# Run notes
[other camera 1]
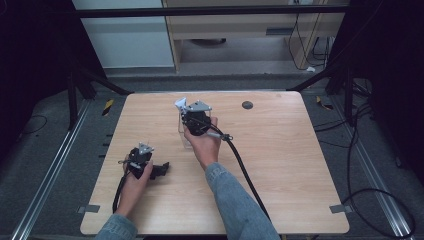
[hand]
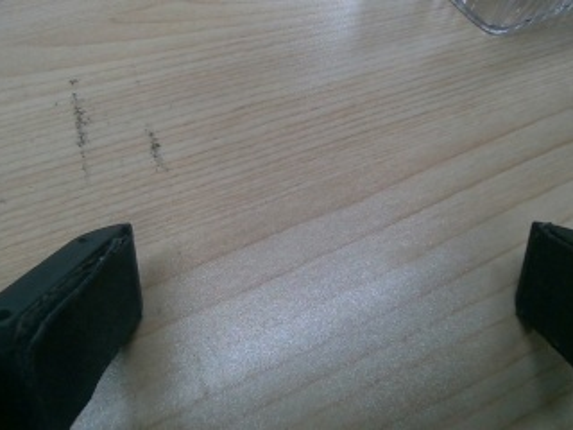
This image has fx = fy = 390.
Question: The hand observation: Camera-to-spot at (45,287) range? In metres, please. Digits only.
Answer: 0.061

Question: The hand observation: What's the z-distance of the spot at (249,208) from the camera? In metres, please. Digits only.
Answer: 0.115

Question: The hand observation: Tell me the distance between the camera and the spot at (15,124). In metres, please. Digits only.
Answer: 0.127

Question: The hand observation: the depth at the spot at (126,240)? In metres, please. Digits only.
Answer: 0.080

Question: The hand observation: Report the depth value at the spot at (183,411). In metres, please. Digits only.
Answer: 0.091

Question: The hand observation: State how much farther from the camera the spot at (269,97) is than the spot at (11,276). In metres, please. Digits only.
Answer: 0.029

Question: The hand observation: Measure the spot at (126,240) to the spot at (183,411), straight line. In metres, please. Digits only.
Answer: 0.044

